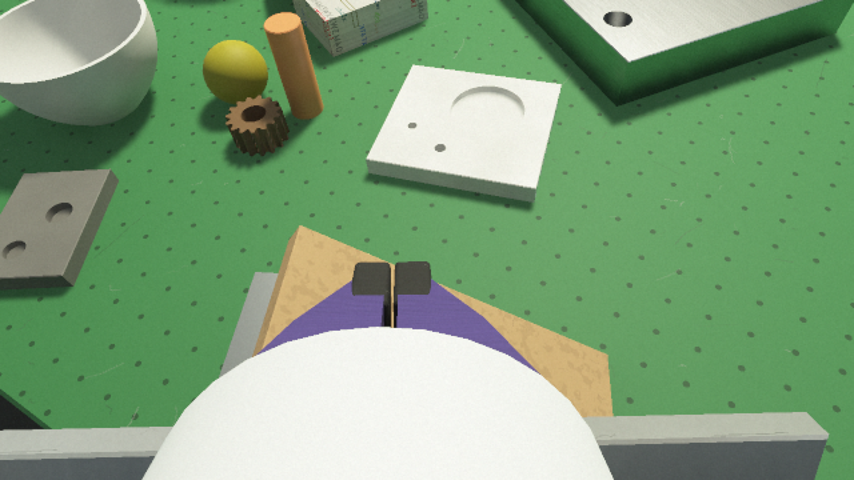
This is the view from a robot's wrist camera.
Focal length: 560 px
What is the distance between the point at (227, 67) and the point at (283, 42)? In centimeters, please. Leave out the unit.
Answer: 5
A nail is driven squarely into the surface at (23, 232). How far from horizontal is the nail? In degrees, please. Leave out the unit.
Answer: 90
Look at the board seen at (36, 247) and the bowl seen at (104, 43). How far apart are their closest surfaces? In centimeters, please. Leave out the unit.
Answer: 3
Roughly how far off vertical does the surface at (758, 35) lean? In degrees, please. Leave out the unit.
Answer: 0
